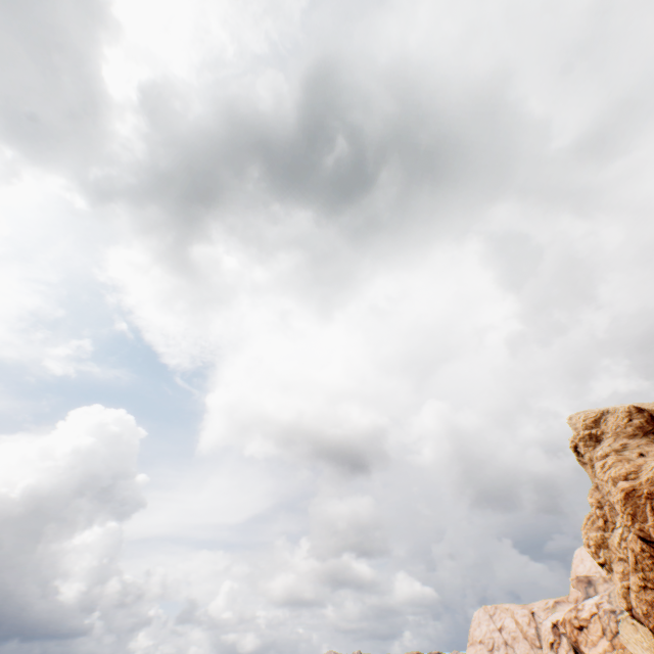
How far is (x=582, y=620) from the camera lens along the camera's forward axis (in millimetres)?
77375

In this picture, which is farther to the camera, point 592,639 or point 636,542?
point 592,639

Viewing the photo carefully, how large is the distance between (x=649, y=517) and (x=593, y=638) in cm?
8611

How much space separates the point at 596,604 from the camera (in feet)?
255

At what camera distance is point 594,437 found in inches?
1426

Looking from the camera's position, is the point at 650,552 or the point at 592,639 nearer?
the point at 650,552

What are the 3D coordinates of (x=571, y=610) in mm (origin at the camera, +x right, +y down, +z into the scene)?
(59688, 69158, 79750)

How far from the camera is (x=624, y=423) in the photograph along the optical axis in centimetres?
3422

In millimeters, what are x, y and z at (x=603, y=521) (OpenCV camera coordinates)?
(24144, 17004, 28562)

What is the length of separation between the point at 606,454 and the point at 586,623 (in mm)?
77782

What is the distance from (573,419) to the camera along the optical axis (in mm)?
42906

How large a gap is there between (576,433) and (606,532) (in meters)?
12.0

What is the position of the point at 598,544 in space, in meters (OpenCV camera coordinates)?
(23.80, 19.05, 28.69)

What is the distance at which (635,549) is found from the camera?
78.9 feet

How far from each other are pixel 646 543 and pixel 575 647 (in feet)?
298

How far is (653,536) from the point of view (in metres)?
22.8

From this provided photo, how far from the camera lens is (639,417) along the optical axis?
33.5 meters

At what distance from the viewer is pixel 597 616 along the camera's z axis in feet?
248

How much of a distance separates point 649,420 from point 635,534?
14.9 meters

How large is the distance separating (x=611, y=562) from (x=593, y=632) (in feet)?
258
